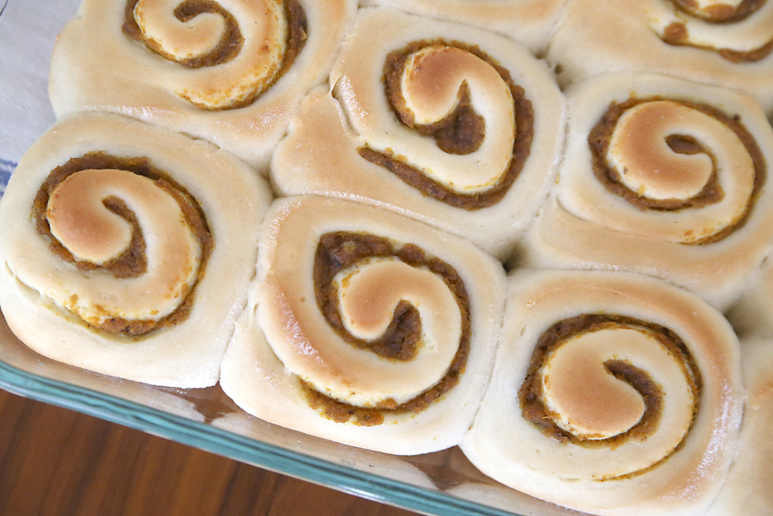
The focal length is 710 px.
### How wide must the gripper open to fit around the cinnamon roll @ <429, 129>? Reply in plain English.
The physical width of the cinnamon roll @ <429, 129> comes out to 7.5 cm.

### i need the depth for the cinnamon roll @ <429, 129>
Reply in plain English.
From the viewpoint of this photo, the cinnamon roll @ <429, 129> is 20.4 cm away.

